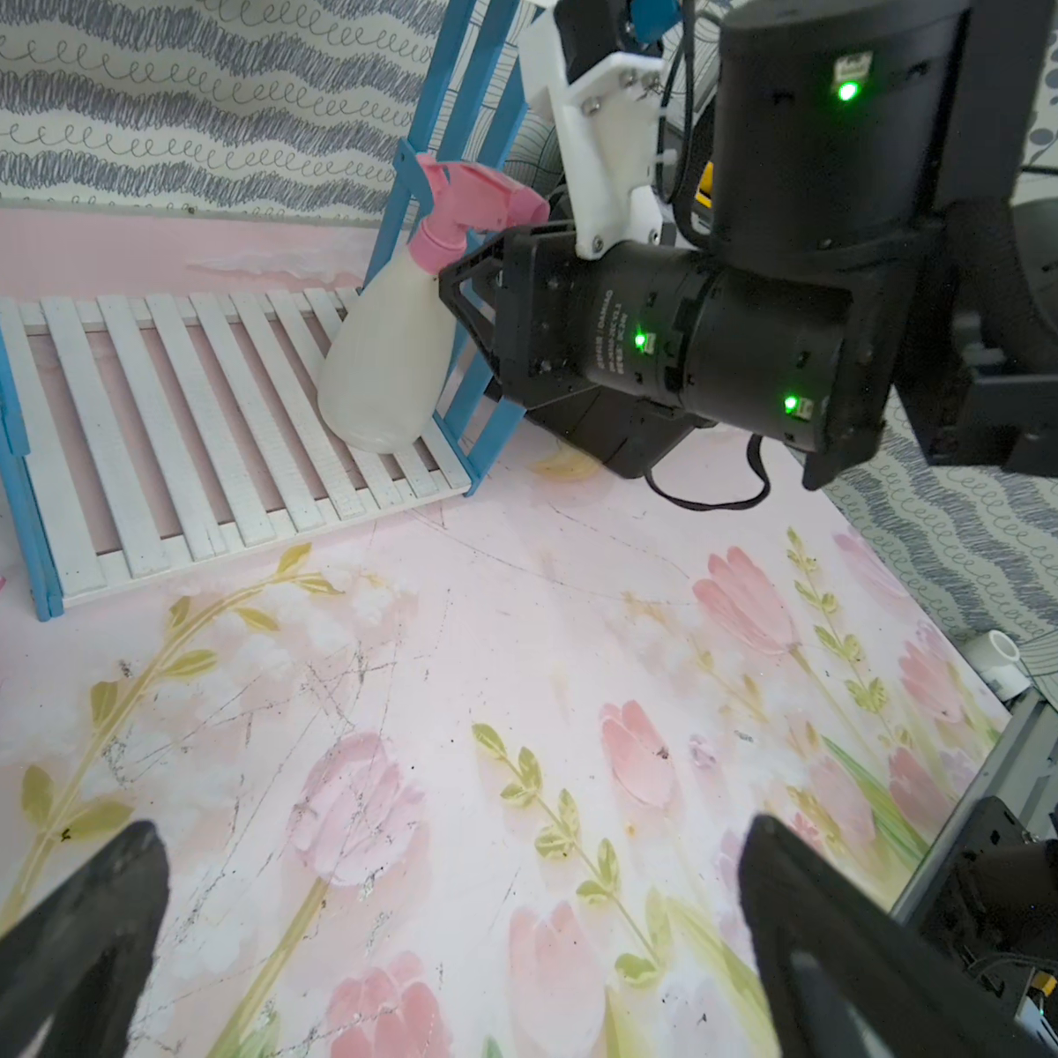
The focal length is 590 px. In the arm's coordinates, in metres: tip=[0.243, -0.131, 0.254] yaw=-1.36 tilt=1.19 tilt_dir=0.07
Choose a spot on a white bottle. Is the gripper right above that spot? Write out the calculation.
White bottle: at (390, 354)
Going straight down, the gripper lands at: (276, 980)
Error right in the picture: about 0.002 m
Error up in the picture: about 0.288 m
Picture right, in the arm's axes = (cos(yaw), sin(yaw)) = (cos(-1.36), sin(-1.36)) = (0.209, -0.978)
Picture up, in the arm's axes = (-sin(yaw), cos(yaw)) = (0.978, 0.209)
Move = error right * picture right + error up * picture up = 0.002 * (0.209, -0.978) + 0.288 * (0.978, 0.209) = (0.282, 0.058) m
New position = tip + move = (0.243, -0.131) + (0.282, 0.058) = (0.525, -0.073) m
Length of the move = sqrt(0.282^2 + 0.058^2) = 0.288 m
Lined up (within 0.02 m)? 0.288 >= 0.02, so no
